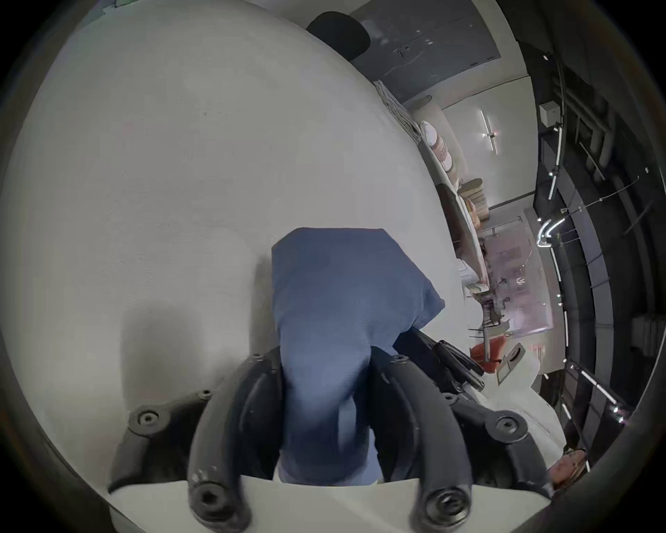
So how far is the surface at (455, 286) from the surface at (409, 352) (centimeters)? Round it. 48
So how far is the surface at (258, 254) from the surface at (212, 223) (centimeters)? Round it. 3
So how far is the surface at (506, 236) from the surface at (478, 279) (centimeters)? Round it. 445
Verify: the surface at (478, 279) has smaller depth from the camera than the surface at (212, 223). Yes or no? No
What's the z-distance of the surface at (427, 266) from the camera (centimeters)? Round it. 36
